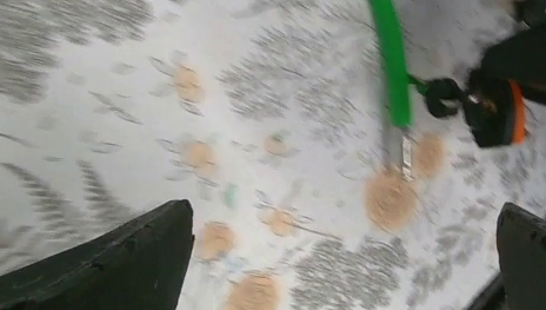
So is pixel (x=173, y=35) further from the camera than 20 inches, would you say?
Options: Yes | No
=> No
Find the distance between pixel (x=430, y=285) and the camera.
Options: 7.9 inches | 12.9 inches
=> 12.9 inches
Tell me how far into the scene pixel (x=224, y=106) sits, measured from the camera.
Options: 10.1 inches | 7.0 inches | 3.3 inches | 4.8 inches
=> 10.1 inches
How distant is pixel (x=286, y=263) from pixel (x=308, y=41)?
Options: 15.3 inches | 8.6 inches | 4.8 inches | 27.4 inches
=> 4.8 inches
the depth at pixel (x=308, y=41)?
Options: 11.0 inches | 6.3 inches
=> 11.0 inches
